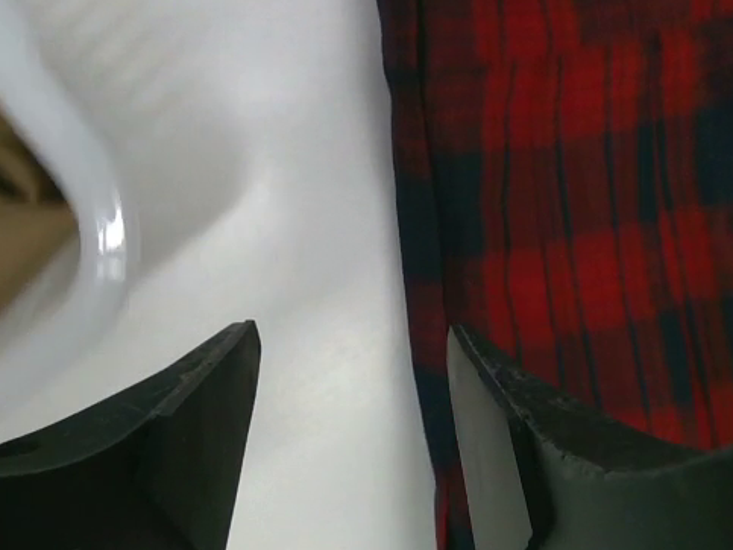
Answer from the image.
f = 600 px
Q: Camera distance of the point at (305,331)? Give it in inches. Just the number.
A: 10.3
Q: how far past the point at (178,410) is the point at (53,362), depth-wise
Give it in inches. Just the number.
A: 2.2
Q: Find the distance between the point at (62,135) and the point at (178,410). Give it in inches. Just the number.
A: 3.0
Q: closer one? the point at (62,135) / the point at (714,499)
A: point at (714,499)
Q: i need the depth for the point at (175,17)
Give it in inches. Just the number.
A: 8.7
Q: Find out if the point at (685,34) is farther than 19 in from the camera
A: No.
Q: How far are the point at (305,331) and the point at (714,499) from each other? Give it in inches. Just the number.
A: 8.9
